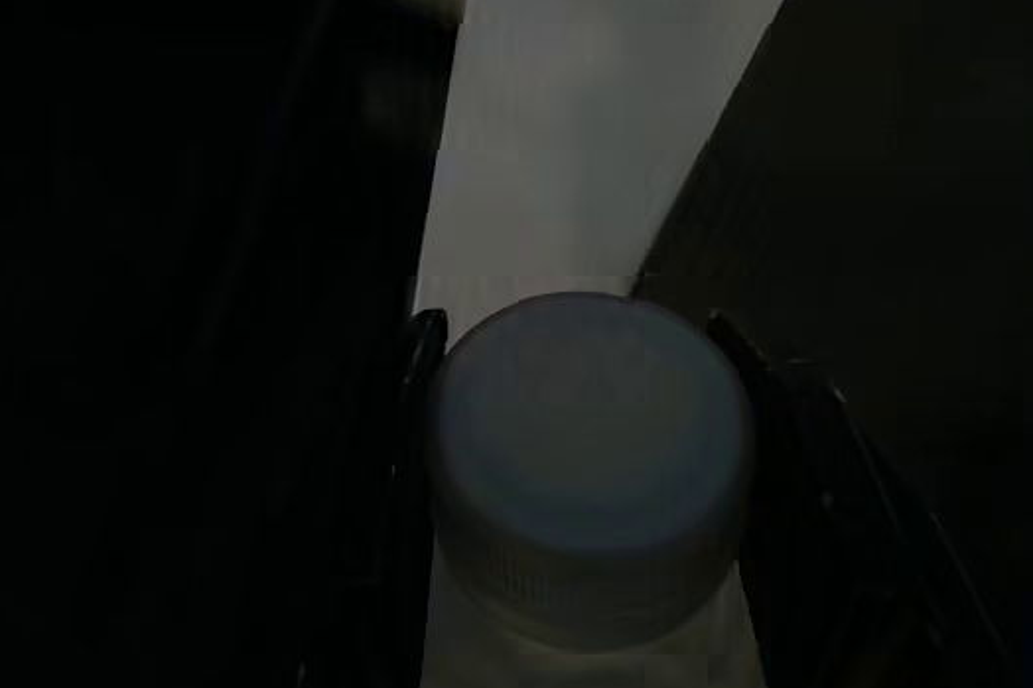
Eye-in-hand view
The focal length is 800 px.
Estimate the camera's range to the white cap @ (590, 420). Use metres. Maybe 0.084 metres.
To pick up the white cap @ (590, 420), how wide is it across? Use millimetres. 33 millimetres, roughly.
